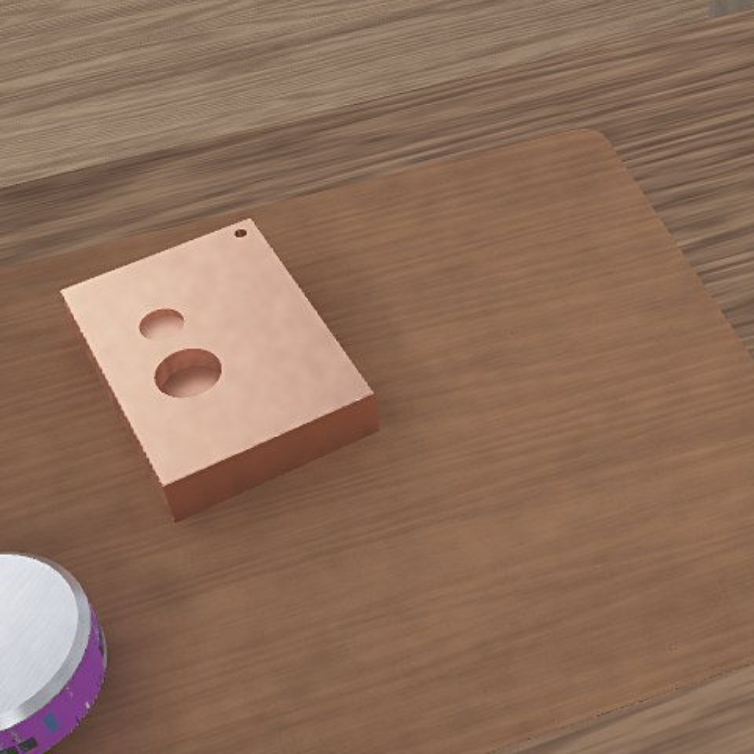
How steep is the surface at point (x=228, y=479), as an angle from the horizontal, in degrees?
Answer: 90 degrees
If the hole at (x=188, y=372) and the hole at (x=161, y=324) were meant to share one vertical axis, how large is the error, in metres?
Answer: 0.04 m
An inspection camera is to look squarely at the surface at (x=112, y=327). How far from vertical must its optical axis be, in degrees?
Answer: 0 degrees
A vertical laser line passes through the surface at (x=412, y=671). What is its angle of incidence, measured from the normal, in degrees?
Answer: 0 degrees
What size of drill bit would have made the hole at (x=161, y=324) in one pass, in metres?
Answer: 0.02 m
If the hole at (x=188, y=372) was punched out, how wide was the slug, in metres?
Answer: 0.03 m
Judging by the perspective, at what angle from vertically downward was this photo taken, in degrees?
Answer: 43 degrees
